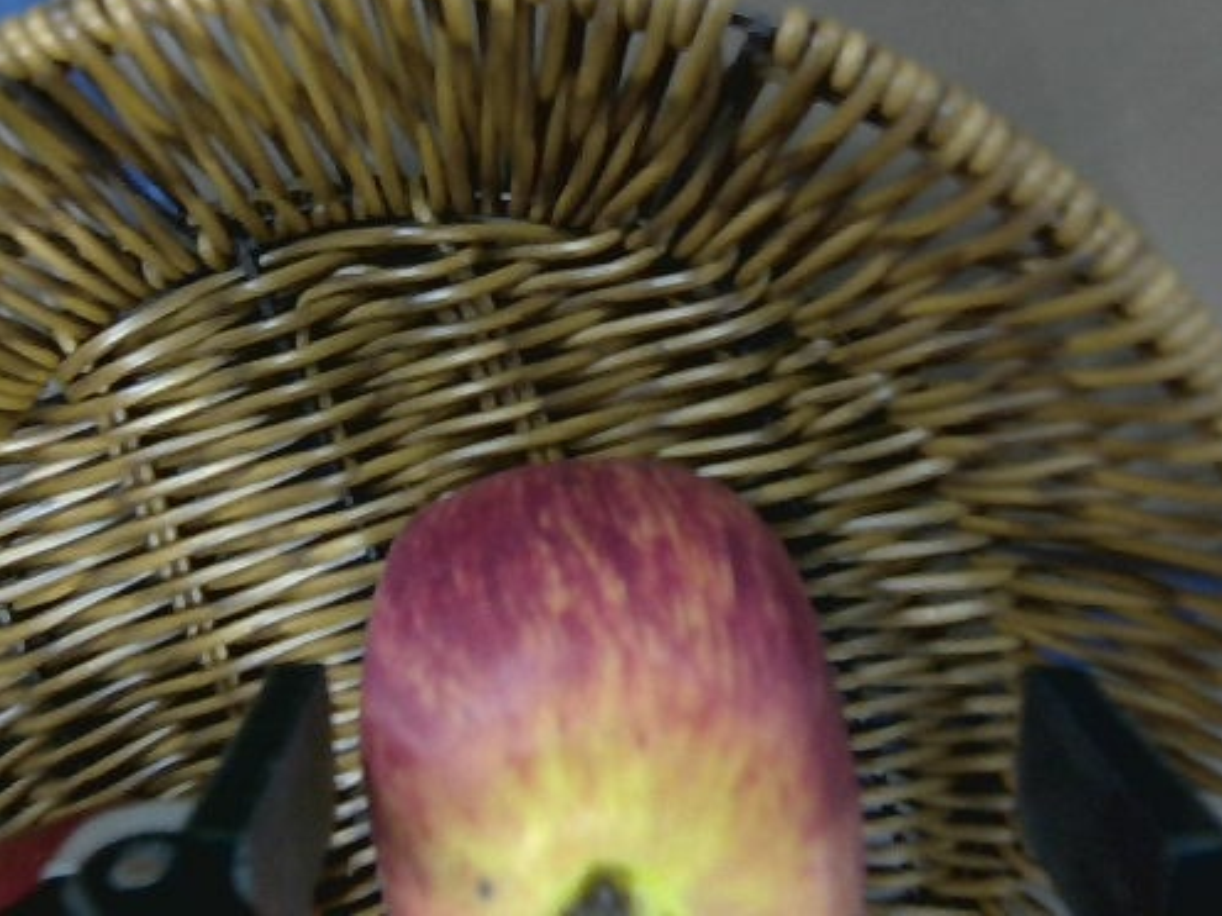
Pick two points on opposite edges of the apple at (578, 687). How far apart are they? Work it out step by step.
True size ~ 5.5 cm
Opposite edges: (364, 687), (833, 687)
Apparent size = 833 - 364 = 469 px
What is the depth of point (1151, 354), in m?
0.15
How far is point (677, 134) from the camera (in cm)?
15.8
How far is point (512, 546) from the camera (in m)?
0.13
